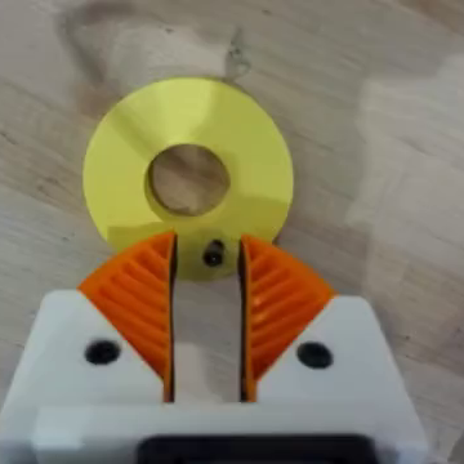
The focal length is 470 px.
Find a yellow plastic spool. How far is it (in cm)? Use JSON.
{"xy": [187, 110], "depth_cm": 18.9}
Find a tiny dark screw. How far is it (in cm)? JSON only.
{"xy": [102, 355], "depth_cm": 14.1}
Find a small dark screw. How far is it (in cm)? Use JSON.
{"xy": [213, 253], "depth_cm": 20.9}
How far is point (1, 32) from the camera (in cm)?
19.7
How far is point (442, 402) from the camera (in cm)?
25.5
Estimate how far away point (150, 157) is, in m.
0.197
